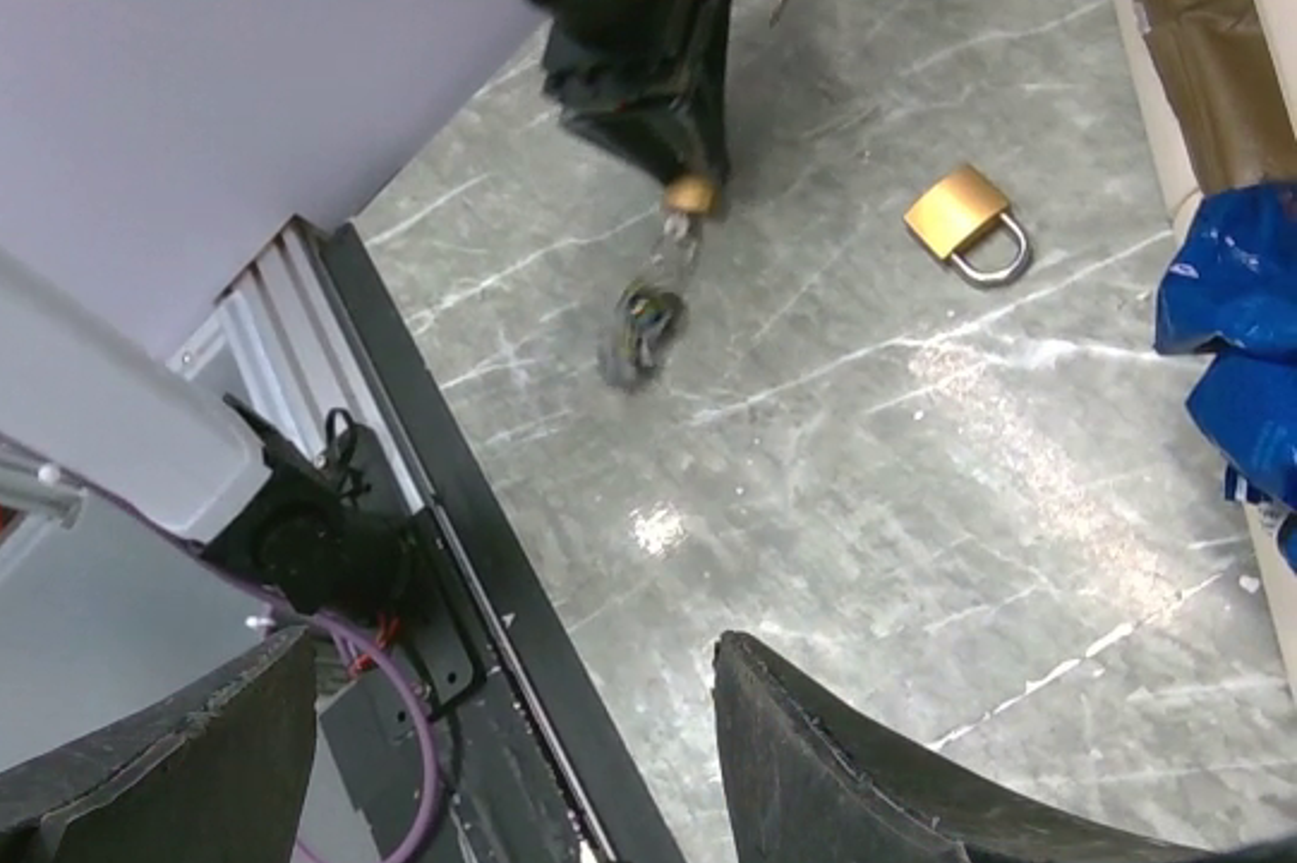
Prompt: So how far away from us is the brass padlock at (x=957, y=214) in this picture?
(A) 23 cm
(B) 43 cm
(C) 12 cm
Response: B

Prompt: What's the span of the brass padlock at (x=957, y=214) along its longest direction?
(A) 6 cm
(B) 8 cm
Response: A

